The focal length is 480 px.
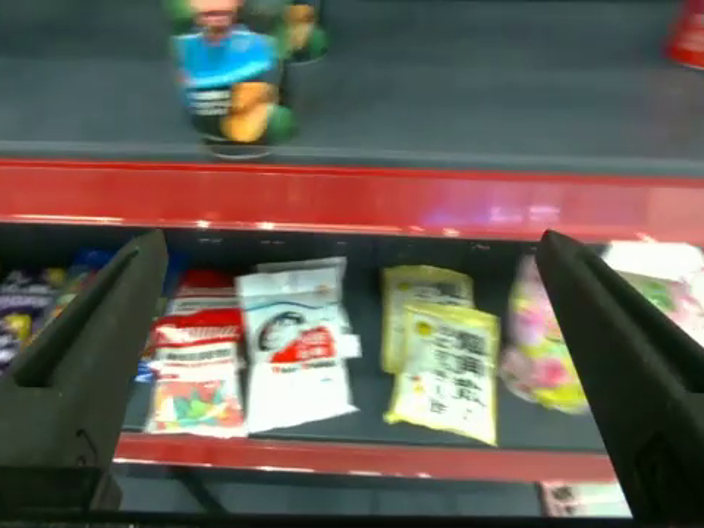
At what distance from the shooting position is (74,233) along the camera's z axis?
2.440ft

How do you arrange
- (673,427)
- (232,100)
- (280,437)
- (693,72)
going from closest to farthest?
(673,427), (232,100), (693,72), (280,437)

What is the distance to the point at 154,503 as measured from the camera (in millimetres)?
911

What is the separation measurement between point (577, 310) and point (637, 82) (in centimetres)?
35.7

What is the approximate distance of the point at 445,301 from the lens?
742mm

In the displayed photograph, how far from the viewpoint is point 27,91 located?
34.8cm

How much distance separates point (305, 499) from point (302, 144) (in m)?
0.835

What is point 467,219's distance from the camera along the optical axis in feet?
1.002

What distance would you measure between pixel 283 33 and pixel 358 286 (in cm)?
54.5

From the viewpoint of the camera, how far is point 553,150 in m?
0.313

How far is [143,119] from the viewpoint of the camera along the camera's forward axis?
322mm

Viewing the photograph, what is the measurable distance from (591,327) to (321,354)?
555 mm

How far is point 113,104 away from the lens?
33.6cm

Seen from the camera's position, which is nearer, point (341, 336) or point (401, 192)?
point (401, 192)

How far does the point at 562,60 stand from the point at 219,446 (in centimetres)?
56.5

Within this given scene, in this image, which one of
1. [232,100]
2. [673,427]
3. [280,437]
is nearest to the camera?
[673,427]

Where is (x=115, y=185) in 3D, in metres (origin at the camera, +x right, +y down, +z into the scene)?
(-0.148, -0.049, 0.289)

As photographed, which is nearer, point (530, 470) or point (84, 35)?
point (84, 35)

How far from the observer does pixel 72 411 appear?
0.239ft

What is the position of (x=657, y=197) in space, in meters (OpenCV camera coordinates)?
(0.182, -0.040, 0.305)

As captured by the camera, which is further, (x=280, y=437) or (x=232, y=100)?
(x=280, y=437)

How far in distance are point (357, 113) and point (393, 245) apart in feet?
1.472

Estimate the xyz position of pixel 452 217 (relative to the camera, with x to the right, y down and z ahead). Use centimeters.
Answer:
(6.1, -2.8, 30.4)
